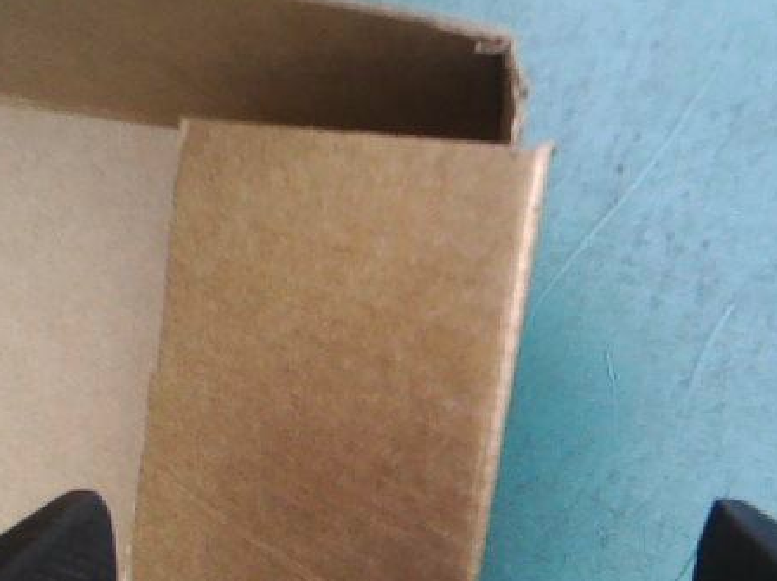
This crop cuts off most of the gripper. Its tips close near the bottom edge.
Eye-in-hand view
With the gripper as reference, the box located at [139, 301] sits to the left.
Along the tool axis, the box located at [139, 301] sits beyond the tool tip by 139 mm.
